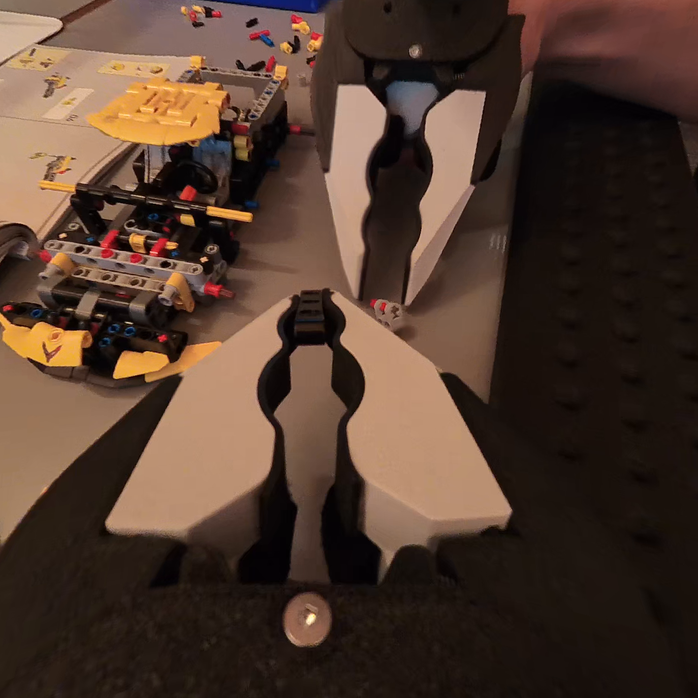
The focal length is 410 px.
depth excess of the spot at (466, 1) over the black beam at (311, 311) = 52 millimeters
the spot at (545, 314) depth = 201 millimeters
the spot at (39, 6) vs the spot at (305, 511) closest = The spot at (305, 511)
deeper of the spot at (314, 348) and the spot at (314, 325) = The spot at (314, 348)
